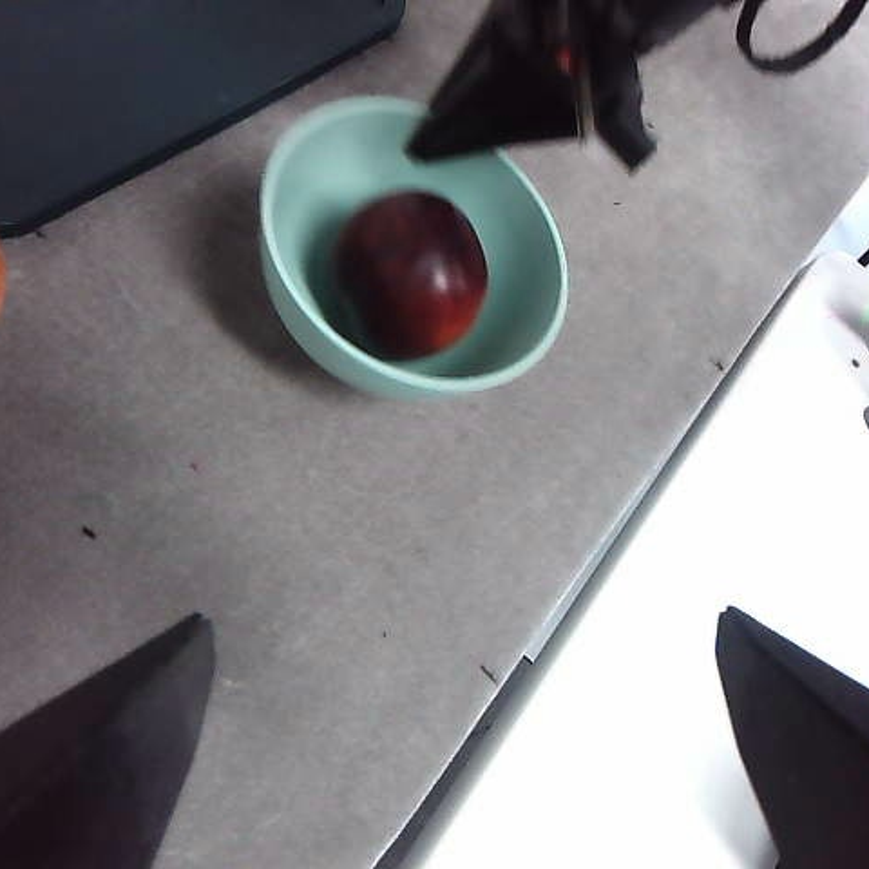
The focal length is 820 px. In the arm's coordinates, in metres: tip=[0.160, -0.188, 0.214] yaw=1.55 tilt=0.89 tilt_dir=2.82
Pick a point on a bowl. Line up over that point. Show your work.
Bowl: at (413, 245)
Where the gripper would land: (279, 766)
Offset right in the picture ≈ 0.021 m
Offset up in the picture ≈ 0.181 m
Picture right, in the arm's axes = (cos(yaw), sin(yaw)) = (cos(1.55), sin(1.55)) = (0.021, 1.000)
Picture up, in the arm's axes = (-sin(yaw), cos(yaw)) = (-1.000, 0.021)
Move = offset right * picture right + offset up * picture up = 0.021 * (0.021, 1.000) + 0.181 * (-1.000, 0.021) = (-0.181, 0.025) m
New position = tip + move = (0.160, -0.188) + (-0.181, 0.025) = (-0.021, -0.163) m
Length of the move = sqrt((-0.181)^2 + 0.025^2) = 0.183 m
Lined up before the move (within 0.02 m)? 0.183 >= 0.02, so no
